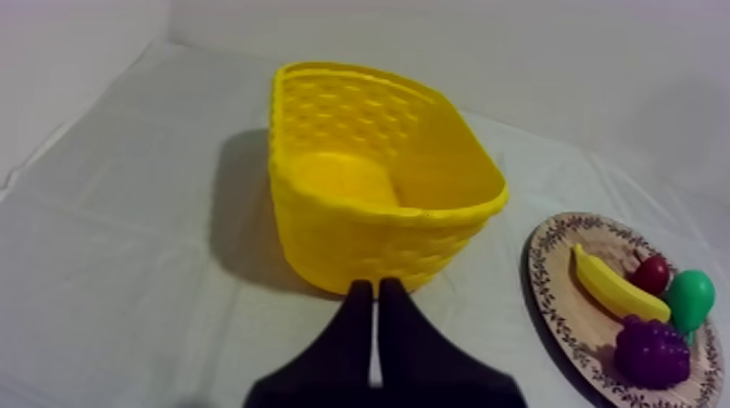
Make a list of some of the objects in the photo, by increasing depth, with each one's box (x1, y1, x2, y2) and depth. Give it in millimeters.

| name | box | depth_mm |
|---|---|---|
| purple toy grapes | [614, 315, 690, 390] | 303 |
| brown patterned plate | [527, 213, 723, 408] | 377 |
| green toy fruit | [664, 270, 715, 342] | 397 |
| yellow toy banana | [572, 244, 670, 322] | 400 |
| red toy fruit | [630, 255, 670, 296] | 425 |
| yellow plastic basket | [269, 62, 508, 294] | 491 |

